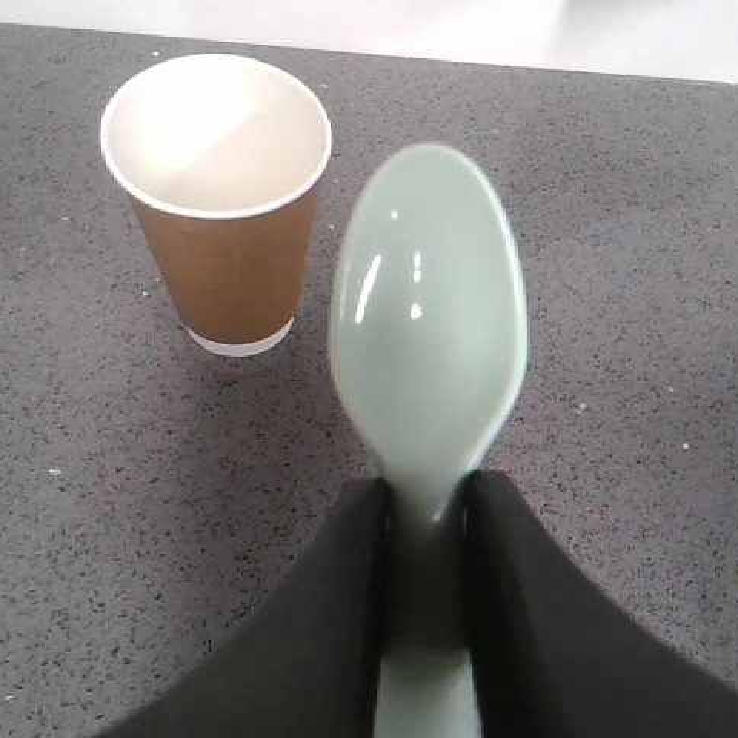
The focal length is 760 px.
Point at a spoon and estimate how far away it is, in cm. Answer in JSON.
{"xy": [426, 306], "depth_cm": 12.4}
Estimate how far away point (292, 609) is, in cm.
8.0
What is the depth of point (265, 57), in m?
0.521
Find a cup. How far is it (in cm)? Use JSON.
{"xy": [222, 216], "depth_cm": 28.2}
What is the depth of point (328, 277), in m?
0.434
